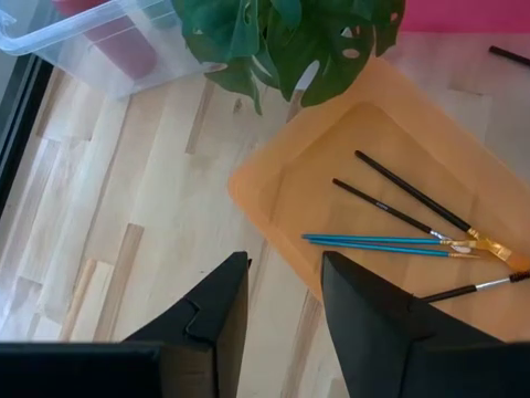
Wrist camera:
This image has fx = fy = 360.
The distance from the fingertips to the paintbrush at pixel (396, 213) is 0.277 m.
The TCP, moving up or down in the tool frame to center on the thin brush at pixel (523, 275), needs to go 0.116 m down.
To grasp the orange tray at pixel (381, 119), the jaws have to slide right.
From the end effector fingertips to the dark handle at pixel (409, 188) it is 0.286 m.
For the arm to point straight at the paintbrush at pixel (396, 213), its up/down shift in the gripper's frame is 0.076 m down.
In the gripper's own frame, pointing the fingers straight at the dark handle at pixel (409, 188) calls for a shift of 0.143 m right and 0.053 m down.
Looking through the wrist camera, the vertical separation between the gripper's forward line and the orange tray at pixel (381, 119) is 0.008 m up.
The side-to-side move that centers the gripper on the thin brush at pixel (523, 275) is 0.232 m right.
